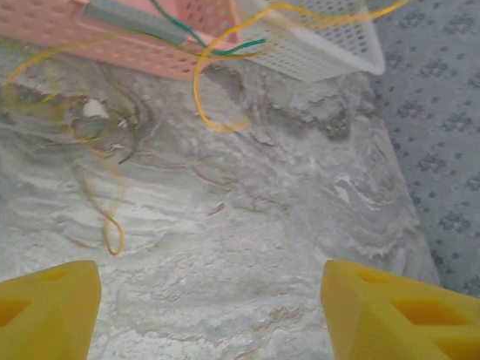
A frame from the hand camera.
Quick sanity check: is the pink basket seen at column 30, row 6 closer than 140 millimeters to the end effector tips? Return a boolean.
False

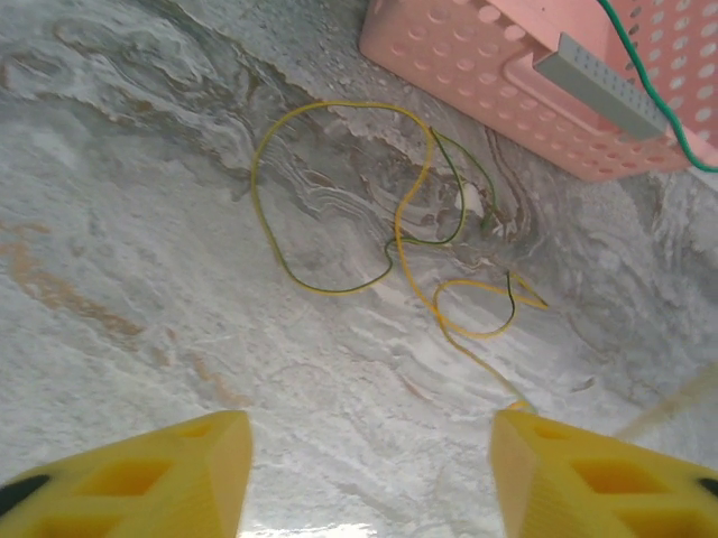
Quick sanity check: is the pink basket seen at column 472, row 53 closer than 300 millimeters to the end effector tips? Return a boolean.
True

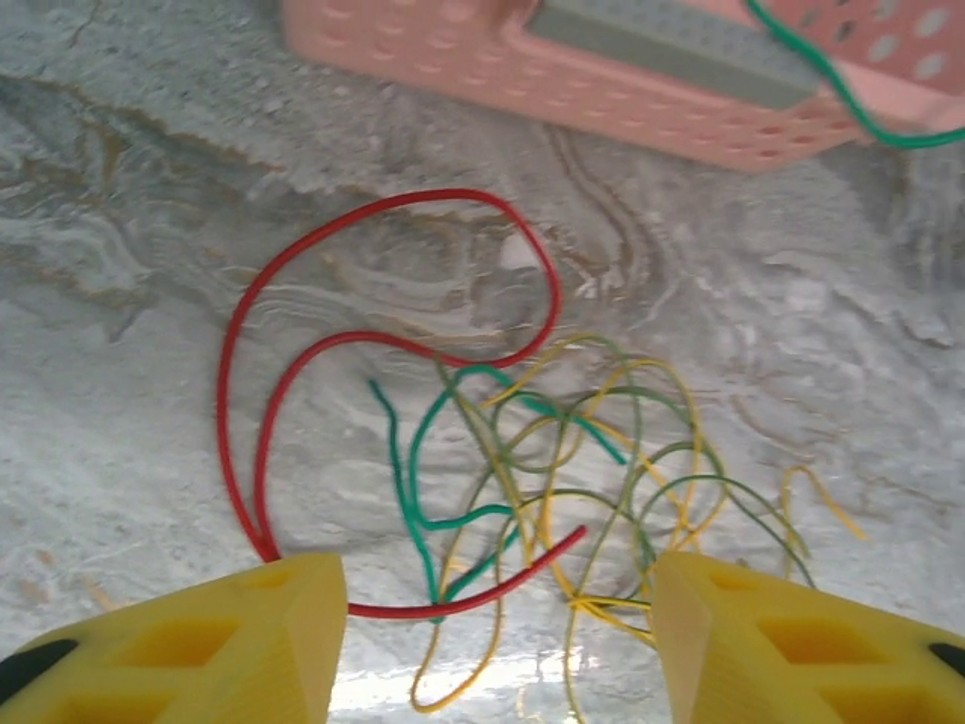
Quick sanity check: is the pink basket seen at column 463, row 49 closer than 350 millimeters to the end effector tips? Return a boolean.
True

